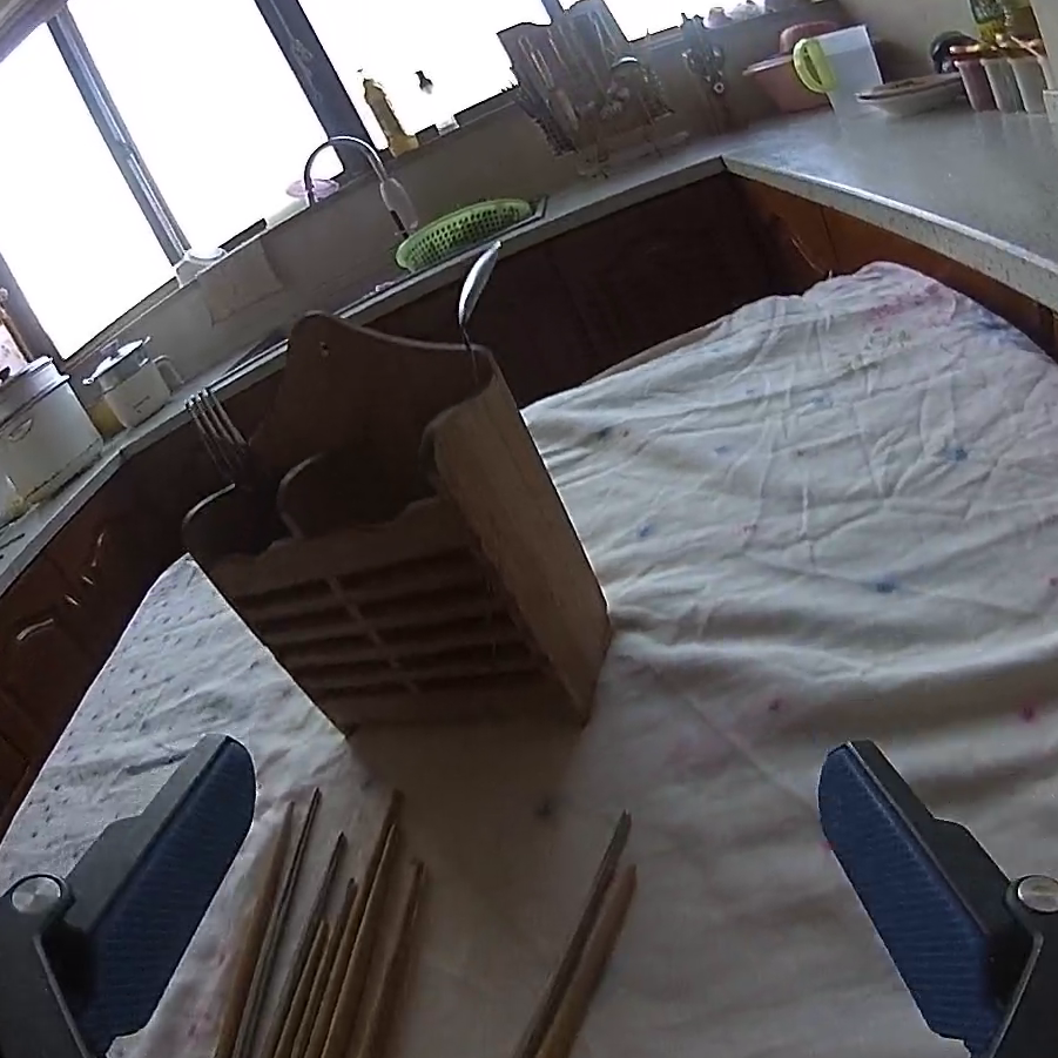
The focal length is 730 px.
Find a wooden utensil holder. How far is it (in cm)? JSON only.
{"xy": [415, 572], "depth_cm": 26.6}
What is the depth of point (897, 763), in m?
0.207
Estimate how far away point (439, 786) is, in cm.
29.6
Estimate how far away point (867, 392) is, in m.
0.391
